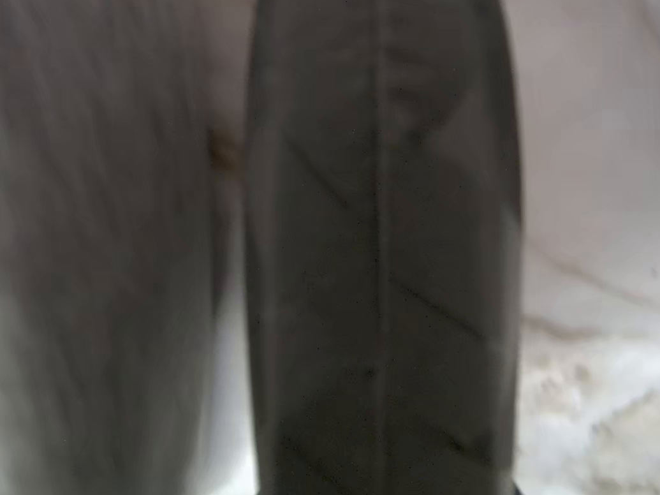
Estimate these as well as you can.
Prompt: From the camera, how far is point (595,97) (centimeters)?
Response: 7.8 cm

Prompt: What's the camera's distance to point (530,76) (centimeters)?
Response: 7.9 cm

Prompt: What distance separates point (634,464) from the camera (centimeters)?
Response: 10.5 cm

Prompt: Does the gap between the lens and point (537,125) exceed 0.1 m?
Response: No

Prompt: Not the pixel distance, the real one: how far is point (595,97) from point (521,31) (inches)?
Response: 0.8 in

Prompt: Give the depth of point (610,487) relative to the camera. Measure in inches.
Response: 4.3 in

